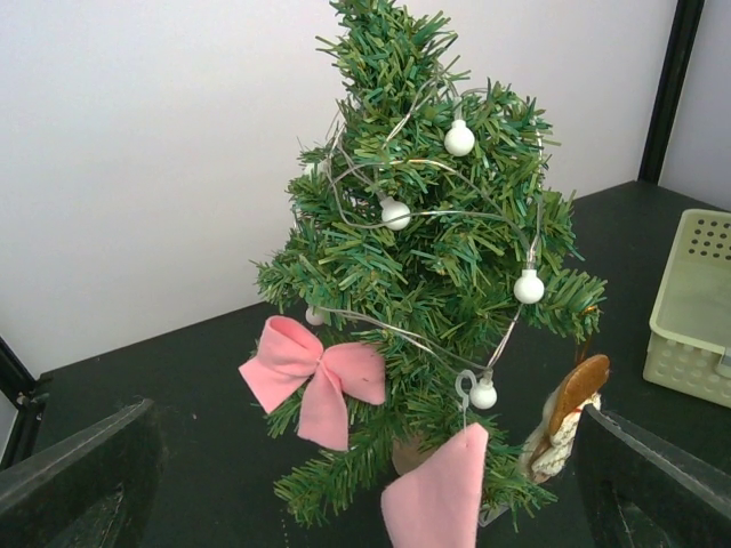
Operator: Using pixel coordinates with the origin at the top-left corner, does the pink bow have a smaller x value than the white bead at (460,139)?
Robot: yes
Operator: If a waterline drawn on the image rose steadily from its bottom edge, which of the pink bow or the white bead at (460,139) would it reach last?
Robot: the white bead
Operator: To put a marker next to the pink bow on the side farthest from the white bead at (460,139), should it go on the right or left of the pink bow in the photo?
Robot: left
